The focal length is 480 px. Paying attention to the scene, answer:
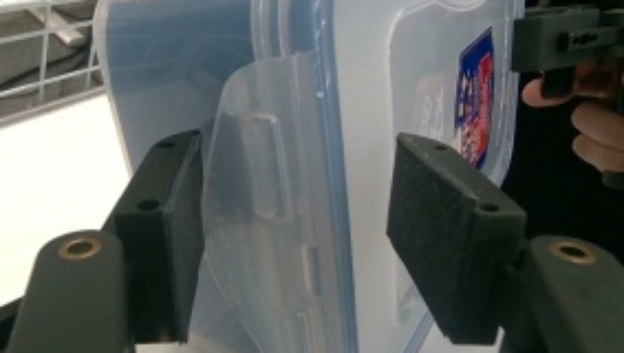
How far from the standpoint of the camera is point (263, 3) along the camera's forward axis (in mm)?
99

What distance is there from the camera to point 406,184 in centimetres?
10.6

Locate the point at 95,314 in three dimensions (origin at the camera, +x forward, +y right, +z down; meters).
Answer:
(0.058, -0.027, 0.018)

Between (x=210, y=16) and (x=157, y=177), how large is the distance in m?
0.046

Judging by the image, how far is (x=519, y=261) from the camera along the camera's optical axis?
0.082m

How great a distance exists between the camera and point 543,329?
0.214 feet

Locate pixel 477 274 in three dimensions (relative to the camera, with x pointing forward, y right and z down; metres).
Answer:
(0.083, 0.027, 0.017)

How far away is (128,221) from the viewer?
76 mm

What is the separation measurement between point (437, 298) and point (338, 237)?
3.0cm

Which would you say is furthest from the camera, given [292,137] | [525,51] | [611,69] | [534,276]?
[611,69]

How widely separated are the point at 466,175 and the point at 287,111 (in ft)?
0.127

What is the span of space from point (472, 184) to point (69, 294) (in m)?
0.070

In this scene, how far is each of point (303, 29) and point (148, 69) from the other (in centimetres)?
6.1

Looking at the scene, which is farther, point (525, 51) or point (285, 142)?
point (525, 51)

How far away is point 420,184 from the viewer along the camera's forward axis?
0.100m

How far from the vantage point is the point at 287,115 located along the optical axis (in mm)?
104

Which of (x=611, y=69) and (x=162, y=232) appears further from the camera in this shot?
(x=611, y=69)

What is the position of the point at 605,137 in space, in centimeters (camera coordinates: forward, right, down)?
(27.5, 15.8, -2.1)

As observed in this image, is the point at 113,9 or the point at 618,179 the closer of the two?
the point at 113,9

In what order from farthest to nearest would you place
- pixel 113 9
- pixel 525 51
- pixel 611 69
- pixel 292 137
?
pixel 611 69, pixel 525 51, pixel 113 9, pixel 292 137

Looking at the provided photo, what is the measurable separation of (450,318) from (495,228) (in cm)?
1.8

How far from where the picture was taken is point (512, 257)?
82mm

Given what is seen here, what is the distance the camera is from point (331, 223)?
4.40 inches
